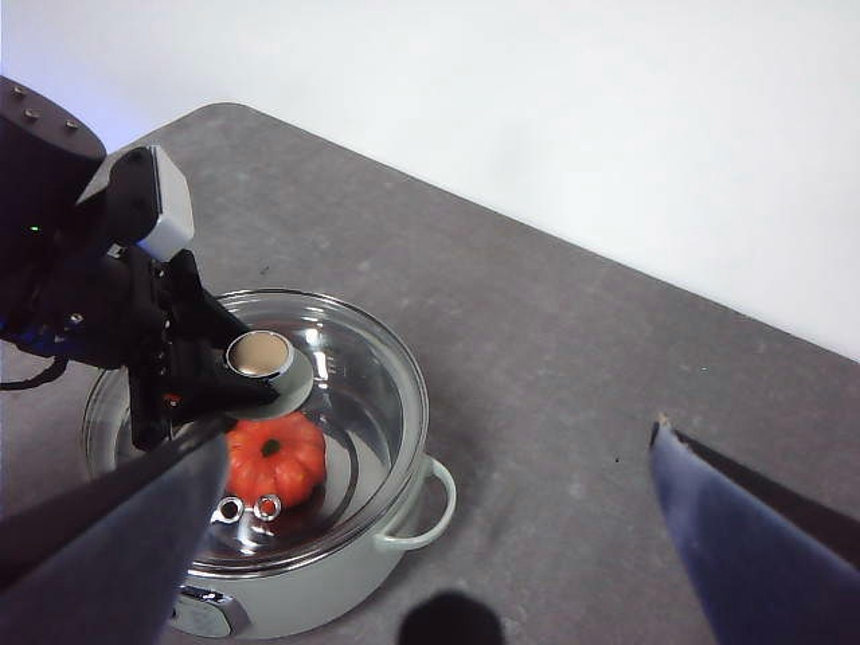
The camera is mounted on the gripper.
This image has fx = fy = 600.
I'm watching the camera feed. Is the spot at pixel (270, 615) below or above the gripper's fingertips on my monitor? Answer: below
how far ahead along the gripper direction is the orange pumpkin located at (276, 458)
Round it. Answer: 10 inches
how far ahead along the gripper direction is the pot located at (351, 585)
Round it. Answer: 8 inches
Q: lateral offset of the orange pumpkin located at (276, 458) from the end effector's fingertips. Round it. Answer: 5 inches left
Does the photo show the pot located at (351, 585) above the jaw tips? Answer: no
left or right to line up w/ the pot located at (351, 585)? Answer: left
